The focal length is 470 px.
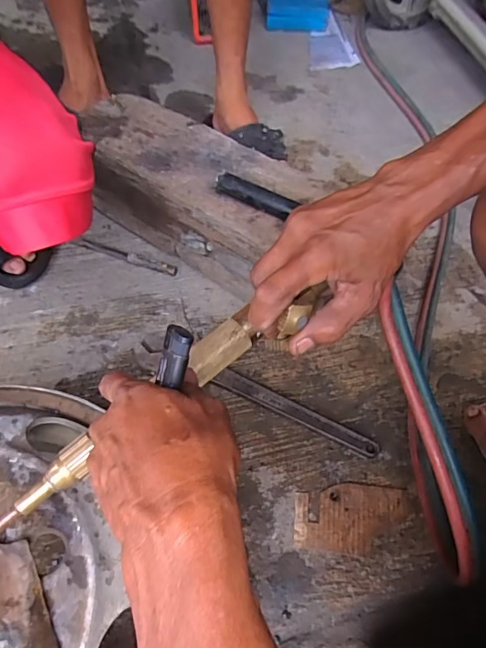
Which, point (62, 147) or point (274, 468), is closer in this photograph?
point (62, 147)

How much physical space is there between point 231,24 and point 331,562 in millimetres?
860

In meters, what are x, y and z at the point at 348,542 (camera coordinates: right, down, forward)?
(0.135, 0.282, 0.560)

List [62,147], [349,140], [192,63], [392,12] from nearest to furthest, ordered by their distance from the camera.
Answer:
[62,147] → [349,140] → [192,63] → [392,12]

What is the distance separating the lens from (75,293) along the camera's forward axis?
0.81m

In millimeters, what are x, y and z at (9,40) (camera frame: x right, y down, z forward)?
(-576, -682, 1277)

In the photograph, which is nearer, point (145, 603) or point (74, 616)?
point (145, 603)

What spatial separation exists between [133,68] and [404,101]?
0.64 meters

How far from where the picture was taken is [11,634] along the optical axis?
12.26 inches

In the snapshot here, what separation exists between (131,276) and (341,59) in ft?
2.75

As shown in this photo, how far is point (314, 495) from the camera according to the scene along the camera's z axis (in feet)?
1.96

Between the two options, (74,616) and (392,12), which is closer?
(74,616)

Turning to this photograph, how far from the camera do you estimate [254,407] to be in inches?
26.57

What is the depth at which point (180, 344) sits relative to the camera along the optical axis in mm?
268

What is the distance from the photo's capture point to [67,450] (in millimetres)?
313

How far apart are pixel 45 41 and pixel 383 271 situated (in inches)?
48.50

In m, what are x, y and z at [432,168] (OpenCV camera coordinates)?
(0.136, -0.107, 0.353)

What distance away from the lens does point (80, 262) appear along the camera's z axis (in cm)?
84.7

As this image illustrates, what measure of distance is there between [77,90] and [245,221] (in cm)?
53.0

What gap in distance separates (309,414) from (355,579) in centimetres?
22.6

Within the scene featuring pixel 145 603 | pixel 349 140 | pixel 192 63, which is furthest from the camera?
pixel 192 63

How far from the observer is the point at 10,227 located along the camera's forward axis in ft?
1.40

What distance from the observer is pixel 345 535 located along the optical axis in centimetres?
56.6
